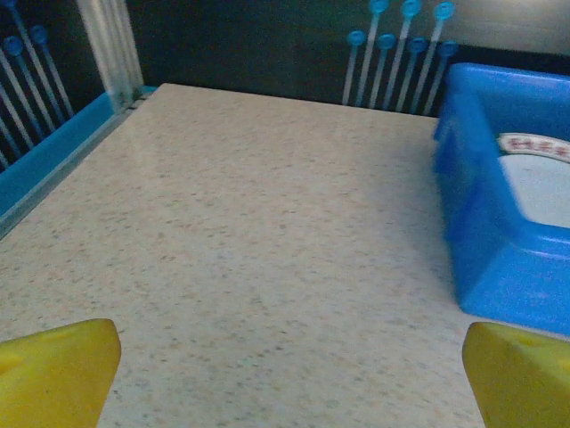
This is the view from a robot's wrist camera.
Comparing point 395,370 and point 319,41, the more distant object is point 319,41.
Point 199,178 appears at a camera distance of thirty-five centimetres.
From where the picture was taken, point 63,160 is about forty-one centimetres away.
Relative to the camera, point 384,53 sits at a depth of forty-three centimetres.
